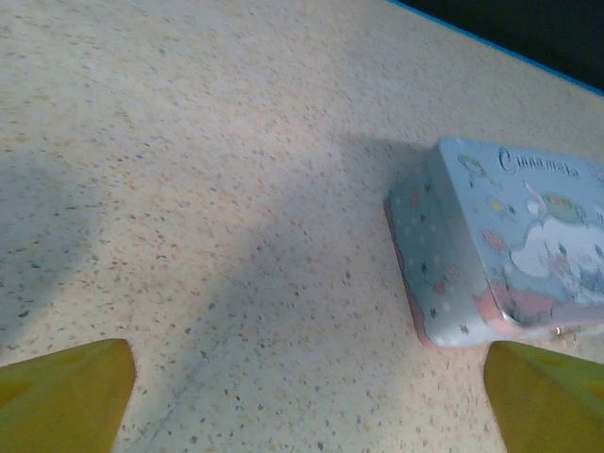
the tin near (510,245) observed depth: 214 millimetres.
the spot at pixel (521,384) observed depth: 79 millimetres.
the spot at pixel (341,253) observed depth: 262 millimetres.
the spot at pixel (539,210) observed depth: 239 millimetres.
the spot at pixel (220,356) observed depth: 202 millimetres.
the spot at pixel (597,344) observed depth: 303 millimetres.
